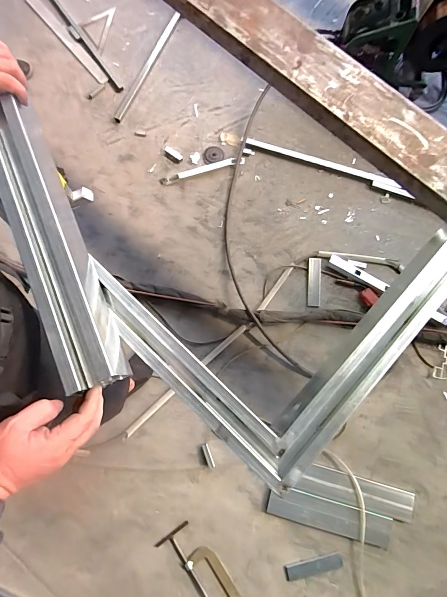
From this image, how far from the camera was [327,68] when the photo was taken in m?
0.767

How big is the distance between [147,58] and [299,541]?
213.2 cm

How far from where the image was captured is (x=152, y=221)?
140.0 cm

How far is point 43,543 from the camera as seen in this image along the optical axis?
1142mm

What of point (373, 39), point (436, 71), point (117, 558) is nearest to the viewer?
point (117, 558)

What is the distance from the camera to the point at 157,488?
1.199m

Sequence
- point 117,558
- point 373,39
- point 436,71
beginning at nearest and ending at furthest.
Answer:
point 117,558 < point 373,39 < point 436,71

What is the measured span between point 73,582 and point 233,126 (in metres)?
1.831

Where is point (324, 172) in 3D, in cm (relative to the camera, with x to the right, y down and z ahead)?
(43.5, -54.4, 145.7)

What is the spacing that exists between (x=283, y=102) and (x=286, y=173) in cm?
30.6

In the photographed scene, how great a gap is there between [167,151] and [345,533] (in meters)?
1.628

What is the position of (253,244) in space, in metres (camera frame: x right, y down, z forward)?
(0.125, -0.224, 1.407)

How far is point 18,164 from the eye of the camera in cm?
49.5

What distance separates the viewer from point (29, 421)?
1.255 feet

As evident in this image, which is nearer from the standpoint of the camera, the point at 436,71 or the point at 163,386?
the point at 163,386

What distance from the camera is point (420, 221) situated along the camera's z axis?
4.640 feet

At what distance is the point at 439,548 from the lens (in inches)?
46.57

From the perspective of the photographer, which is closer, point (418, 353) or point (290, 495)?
point (290, 495)

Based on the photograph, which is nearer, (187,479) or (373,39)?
(187,479)

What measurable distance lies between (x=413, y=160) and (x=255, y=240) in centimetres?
73.5

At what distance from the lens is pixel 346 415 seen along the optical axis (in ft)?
1.695

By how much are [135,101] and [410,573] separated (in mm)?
2138

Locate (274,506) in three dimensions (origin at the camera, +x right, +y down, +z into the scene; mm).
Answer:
(182, 741, 1201)
